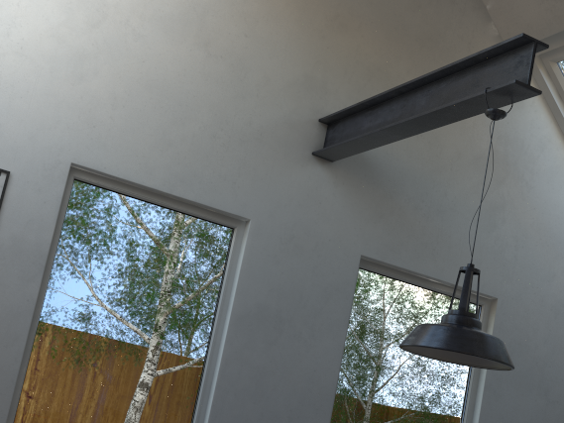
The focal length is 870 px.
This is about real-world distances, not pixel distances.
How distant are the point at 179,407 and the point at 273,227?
106cm

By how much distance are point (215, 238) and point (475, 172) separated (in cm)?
171

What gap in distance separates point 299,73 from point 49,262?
1724 millimetres

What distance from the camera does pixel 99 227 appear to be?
4.26 metres

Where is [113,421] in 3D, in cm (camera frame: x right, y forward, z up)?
(-84, 417, -103)

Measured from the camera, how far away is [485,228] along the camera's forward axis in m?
5.26

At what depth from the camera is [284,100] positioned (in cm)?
473

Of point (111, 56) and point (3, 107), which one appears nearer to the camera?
point (3, 107)

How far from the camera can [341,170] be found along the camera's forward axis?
4843 mm

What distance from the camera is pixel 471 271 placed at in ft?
11.0

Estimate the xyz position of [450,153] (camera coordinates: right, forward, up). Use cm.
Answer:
(99, 521, 34)

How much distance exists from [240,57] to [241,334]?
1458 mm

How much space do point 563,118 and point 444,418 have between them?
2034mm

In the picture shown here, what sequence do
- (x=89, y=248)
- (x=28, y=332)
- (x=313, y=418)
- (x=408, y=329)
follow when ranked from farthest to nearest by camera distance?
1. (x=408, y=329)
2. (x=313, y=418)
3. (x=89, y=248)
4. (x=28, y=332)

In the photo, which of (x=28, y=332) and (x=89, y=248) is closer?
(x=28, y=332)

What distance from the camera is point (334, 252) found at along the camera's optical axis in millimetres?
4759

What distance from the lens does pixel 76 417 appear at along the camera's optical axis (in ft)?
13.4

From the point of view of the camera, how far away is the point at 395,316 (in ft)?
16.4

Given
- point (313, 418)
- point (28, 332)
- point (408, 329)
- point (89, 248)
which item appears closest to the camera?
point (28, 332)

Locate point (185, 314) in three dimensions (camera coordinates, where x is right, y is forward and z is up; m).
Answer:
(-0.50, 4.41, -0.53)

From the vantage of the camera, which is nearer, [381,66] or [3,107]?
[3,107]

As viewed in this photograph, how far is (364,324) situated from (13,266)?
1.98 m

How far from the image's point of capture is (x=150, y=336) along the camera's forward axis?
4309 mm
